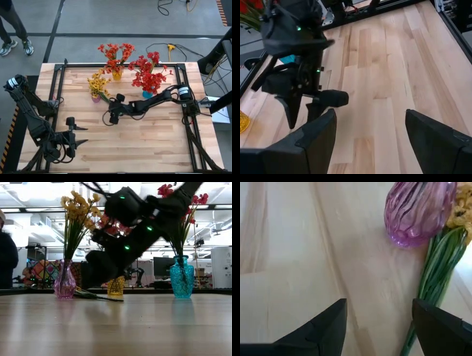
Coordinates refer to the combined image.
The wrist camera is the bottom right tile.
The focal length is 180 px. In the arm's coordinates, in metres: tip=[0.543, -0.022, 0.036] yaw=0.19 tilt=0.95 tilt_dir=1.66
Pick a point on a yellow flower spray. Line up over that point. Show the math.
Yellow flower spray: pixel (441, 274)
Where the gripper would land: (373, 326)
Offset right in the picture ≈ 0.063 m
Offset up in the picture ≈ 0.048 m
Picture right, in the arm's axes = (cos(yaw), sin(yaw)) = (cos(0.19), sin(0.19)) = (0.982, 0.189)
Picture up, in the arm's axes = (-sin(yaw), cos(yaw)) = (-0.189, 0.982)
Move = offset right · picture right + offset up · picture up = 0.063 · (0.982, 0.189) + 0.048 · (-0.189, 0.982) = (0.053, 0.059) m
Goal = tip + move = (0.543, -0.022) + (0.053, 0.059) = (0.596, 0.037) m
Distance to move = √(0.053² + 0.059²) = 0.079 m
Lined up before the move (within 0.02 m)? 0.079 ≥ 0.02, so no
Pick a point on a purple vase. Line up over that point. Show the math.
Purple vase: pixel (419, 209)
Where the gripper would land: (373, 326)
Offset right in the picture ≈ 0.031 m
Offset up in the picture ≈ 0.084 m
Picture right, in the arm's axes = (cos(yaw), sin(yaw)) = (cos(0.19), sin(0.19)) = (0.982, 0.189)
Picture up, in the arm's axes = (-sin(yaw), cos(yaw)) = (-0.189, 0.982)
Move = offset right · picture right + offset up · picture up = 0.031 · (0.982, 0.189) + 0.084 · (-0.189, 0.982) = (0.015, 0.088) m
Goal = tip + move = (0.543, -0.022) + (0.015, 0.088) = (0.558, 0.066) m
Distance to move = √(0.015² + 0.088²) = 0.089 m
Lined up before the move (within 0.02 m)? 0.089 ≥ 0.02, so no
